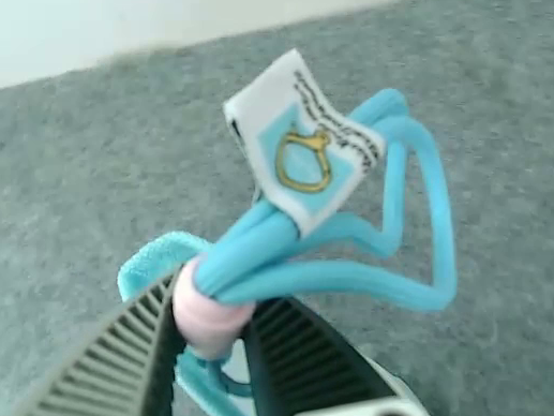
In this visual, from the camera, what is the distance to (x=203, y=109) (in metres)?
0.324

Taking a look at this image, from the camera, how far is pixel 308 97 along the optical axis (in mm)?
97

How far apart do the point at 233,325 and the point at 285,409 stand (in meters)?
0.024

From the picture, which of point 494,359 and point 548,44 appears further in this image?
point 548,44

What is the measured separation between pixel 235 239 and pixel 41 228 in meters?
0.245

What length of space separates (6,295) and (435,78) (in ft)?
1.009

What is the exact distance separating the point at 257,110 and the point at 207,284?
37 mm

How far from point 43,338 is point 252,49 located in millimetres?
231

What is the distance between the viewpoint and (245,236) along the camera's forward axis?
9.7 cm

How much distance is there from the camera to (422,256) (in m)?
0.295

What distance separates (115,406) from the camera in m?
0.081

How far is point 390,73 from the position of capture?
1.094ft

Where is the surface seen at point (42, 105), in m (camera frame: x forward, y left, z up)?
(0.327, 0.162, 0.071)

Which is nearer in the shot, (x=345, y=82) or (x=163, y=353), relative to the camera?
(x=163, y=353)

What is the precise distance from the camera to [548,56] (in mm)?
341

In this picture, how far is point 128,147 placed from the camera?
0.316 meters

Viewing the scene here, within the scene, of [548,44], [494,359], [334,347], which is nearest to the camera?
[334,347]

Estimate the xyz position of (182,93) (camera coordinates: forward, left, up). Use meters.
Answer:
(0.328, 0.064, 0.078)

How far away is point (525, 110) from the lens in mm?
327

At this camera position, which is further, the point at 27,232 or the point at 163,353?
the point at 27,232

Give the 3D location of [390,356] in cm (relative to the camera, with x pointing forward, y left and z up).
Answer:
(27.7, -6.4, -8.4)

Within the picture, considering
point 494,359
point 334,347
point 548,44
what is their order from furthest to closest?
point 548,44, point 494,359, point 334,347

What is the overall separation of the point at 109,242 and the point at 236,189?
3.37 inches
